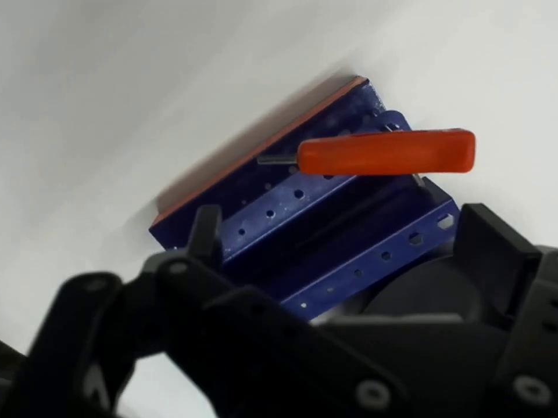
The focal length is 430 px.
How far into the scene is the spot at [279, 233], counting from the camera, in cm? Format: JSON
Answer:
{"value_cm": 28.9}
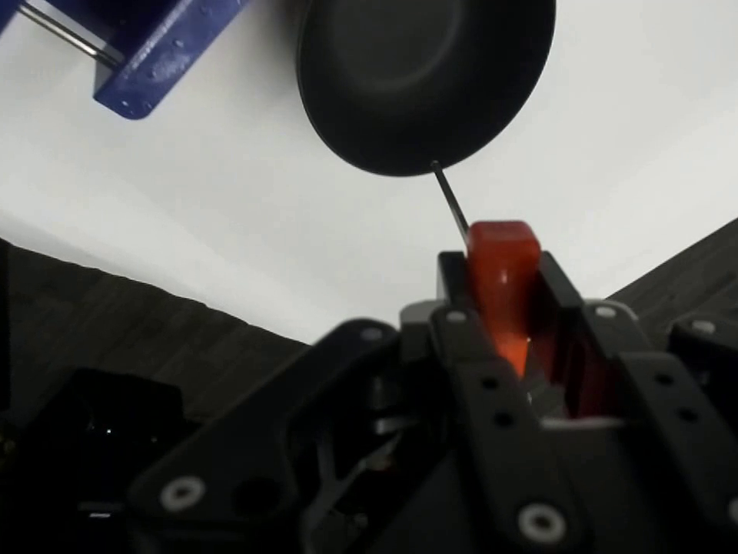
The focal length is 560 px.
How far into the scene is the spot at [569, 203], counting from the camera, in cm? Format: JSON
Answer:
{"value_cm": 51.9}
